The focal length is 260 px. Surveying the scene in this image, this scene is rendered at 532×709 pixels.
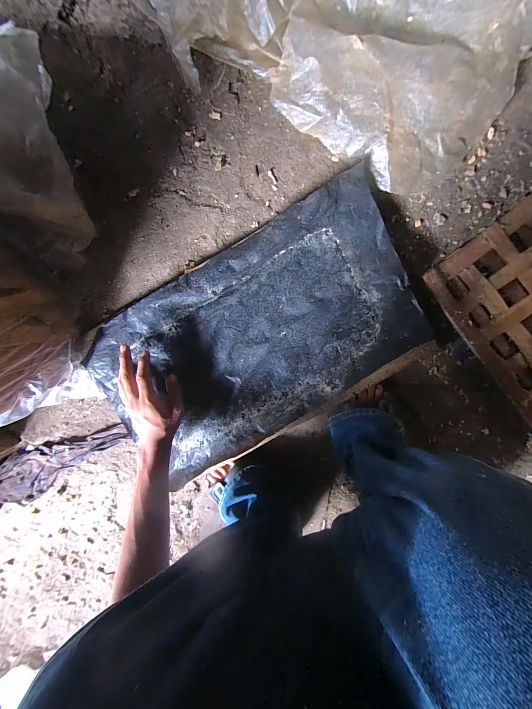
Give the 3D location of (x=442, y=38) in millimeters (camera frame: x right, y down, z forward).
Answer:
(261, -465, 376)

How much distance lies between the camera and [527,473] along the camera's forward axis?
52.0cm

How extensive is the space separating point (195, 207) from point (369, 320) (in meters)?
0.361

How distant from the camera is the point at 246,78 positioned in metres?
0.404

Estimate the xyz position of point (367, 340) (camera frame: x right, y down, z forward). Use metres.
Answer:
(0.182, -0.025, 0.460)

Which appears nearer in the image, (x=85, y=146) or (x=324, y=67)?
(x=324, y=67)

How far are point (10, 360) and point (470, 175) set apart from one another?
76.3cm

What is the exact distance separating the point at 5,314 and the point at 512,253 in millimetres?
791

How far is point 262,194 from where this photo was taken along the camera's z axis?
43.5cm

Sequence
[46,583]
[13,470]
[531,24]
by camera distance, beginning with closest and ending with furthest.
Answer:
[531,24] < [13,470] < [46,583]

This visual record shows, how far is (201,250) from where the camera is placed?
0.450 metres

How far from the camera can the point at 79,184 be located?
0.401 metres

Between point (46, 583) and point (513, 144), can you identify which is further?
point (46, 583)

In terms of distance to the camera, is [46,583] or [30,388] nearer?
[30,388]

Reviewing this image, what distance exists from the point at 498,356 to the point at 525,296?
4.32 inches

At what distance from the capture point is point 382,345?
1.509 ft

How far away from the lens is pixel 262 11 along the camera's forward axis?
0.348 m

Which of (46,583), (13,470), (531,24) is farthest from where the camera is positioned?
(46,583)

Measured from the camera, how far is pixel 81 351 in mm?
443

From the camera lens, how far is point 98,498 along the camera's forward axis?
0.543m

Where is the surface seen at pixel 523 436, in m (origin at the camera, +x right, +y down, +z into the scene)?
(0.513, 0.163, 0.509)

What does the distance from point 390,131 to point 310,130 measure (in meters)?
0.121

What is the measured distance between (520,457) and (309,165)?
0.694 metres
